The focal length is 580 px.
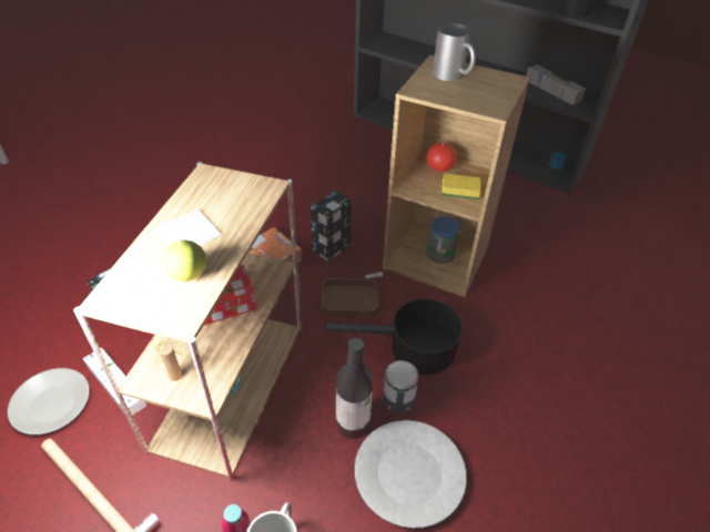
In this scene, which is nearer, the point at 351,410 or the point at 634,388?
the point at 351,410

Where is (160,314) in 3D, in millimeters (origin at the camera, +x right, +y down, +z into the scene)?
(-311, 77, 928)

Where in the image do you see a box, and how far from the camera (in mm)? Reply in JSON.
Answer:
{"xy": [331, 225], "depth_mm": 1618}

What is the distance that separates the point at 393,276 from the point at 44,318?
94.3cm

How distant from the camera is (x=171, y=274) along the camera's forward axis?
0.943m

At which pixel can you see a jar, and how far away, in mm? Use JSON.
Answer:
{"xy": [443, 239], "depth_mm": 1625}

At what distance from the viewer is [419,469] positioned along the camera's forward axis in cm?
125.5

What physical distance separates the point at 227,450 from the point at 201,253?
0.528 meters

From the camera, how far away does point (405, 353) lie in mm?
1399

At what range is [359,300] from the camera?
1595 mm

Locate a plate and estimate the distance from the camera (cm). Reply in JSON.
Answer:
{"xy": [48, 401], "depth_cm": 135.1}

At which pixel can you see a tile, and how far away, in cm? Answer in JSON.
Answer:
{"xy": [188, 228], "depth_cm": 106.9}

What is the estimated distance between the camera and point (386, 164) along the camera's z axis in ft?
6.743

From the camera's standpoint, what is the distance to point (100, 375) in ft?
4.483

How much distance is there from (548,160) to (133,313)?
161.2 centimetres

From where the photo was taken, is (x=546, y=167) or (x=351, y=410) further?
(x=546, y=167)

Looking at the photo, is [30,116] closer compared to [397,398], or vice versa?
[397,398]

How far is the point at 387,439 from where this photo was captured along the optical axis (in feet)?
4.250

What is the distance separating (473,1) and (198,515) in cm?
172.1

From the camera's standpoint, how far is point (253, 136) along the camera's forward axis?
2.162 meters

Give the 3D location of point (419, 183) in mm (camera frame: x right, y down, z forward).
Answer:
(169, -216, 1517)
